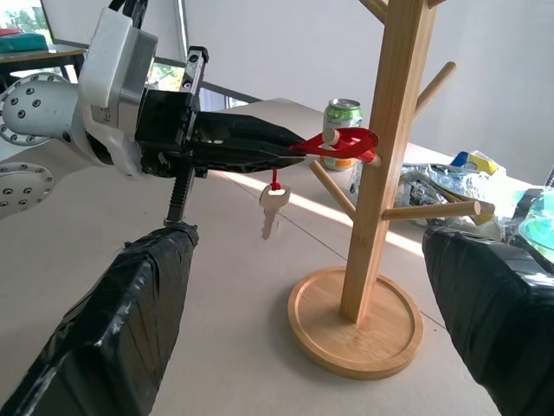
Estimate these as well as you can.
I need to know: is point <149, 375> over 30 millimeters from the camera? Return a boolean.
Answer: true
I need to know: is point <391, 22> over 400 millimeters from the camera? Return a boolean.
Answer: false
I need to know: is point <350, 129> over 300 millimeters from the camera? Return a boolean.
Answer: false
I need to know: is point <525, 343> over 100 millimeters from the camera? Return a boolean.
Answer: false
I need to know: is point <124, 137> over 100 millimeters from the camera? Return a boolean.
Answer: true
